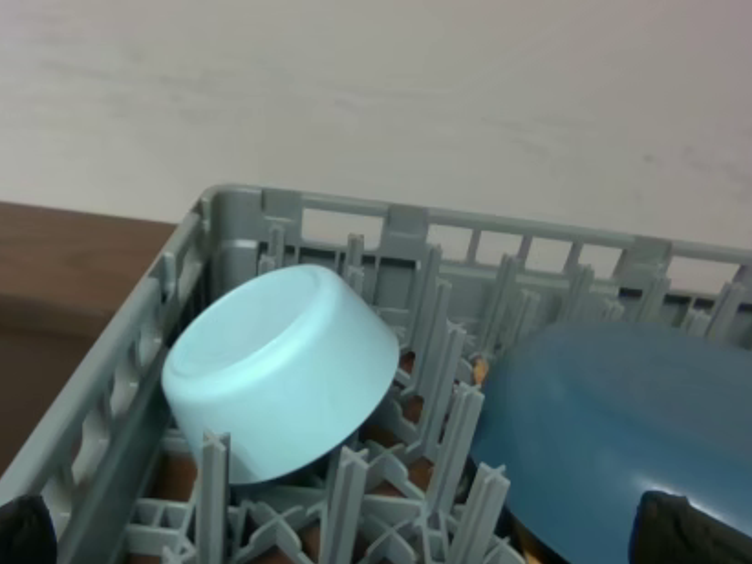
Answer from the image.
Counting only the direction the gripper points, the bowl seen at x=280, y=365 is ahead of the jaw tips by 14.0 cm.
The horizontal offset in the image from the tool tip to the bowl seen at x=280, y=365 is 2.0 cm to the left.
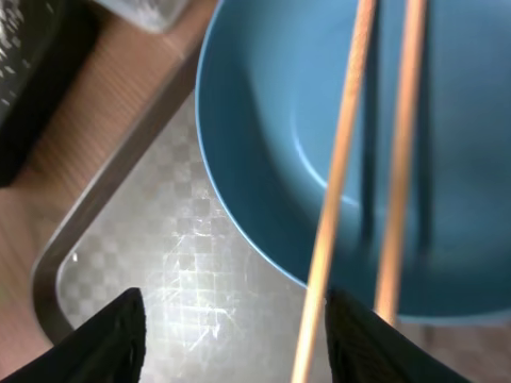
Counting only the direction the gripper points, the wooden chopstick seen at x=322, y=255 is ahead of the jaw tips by 6.0 cm.
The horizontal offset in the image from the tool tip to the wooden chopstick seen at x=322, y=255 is 4.3 cm to the right.
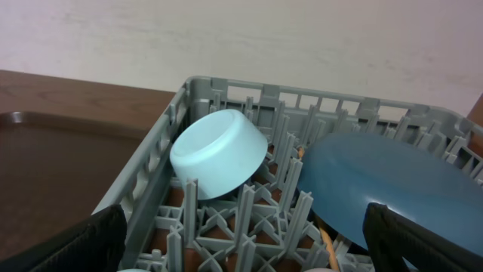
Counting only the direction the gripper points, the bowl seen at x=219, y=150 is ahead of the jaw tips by 14.0 cm.
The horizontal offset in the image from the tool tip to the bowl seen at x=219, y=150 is 2.0 cm to the left.
